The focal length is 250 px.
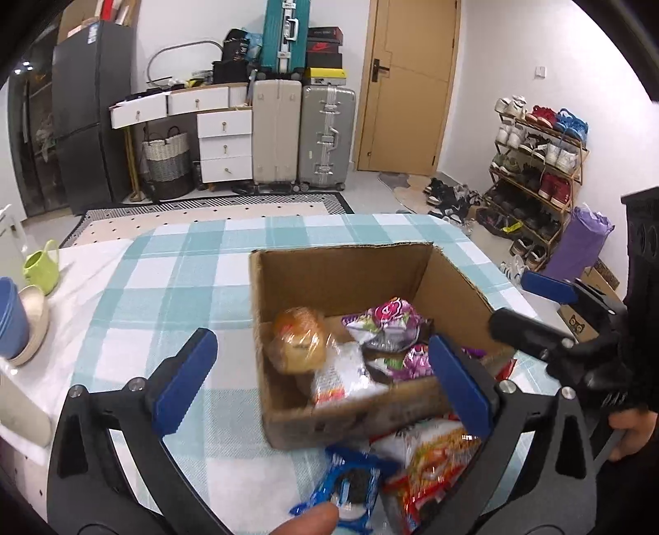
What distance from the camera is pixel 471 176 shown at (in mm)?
2532

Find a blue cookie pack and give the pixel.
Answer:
[350,489]

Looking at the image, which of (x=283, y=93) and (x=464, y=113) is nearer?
(x=283, y=93)

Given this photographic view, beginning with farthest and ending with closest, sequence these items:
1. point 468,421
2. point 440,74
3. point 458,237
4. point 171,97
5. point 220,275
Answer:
1. point 440,74
2. point 171,97
3. point 458,237
4. point 220,275
5. point 468,421

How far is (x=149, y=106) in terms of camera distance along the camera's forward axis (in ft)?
4.638

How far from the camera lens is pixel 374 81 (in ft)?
7.478

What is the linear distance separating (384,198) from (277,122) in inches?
44.62

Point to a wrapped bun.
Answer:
(295,339)

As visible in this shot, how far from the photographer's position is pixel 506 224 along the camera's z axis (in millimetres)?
1542

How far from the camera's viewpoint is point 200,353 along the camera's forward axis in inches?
3.79

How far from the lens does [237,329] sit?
33.2cm

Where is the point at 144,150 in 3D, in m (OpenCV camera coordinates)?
(-1.622, -0.976, 1.695)

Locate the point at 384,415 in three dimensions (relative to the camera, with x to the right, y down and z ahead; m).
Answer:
(0.049, 0.127, 0.171)

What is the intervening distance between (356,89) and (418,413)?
2.917 m

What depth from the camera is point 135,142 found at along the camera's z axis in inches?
69.61

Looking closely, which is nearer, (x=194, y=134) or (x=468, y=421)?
(x=468, y=421)

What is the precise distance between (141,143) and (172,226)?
2163mm

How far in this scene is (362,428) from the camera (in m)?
0.183

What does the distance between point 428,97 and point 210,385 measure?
11.196ft
